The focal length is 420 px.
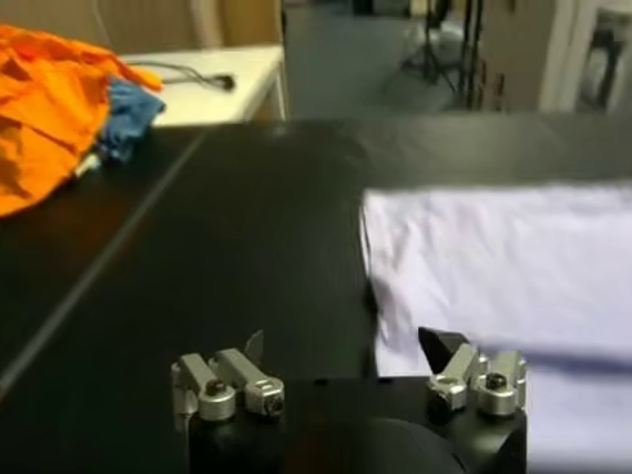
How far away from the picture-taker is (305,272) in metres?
0.395

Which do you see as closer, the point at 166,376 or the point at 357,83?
the point at 166,376

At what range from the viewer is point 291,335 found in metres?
0.334

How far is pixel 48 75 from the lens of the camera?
61.0cm

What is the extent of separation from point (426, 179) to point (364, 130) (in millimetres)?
170

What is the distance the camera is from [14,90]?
1.916 ft

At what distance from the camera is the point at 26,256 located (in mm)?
455

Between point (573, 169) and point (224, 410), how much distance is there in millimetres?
510

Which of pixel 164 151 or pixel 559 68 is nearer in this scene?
pixel 164 151

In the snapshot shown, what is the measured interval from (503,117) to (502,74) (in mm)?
1135

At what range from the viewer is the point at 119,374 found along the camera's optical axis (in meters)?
0.318

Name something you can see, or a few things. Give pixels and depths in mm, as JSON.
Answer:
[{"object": "shirt", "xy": [557, 258], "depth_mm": 370}]

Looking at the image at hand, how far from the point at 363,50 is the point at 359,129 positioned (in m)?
3.956

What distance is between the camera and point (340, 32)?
4926 millimetres

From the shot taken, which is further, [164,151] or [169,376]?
[164,151]

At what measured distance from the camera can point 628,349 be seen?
284 millimetres

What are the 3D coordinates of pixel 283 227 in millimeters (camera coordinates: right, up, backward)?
(-34, 10, -457)

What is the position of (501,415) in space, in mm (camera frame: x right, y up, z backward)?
(67, -65, -150)
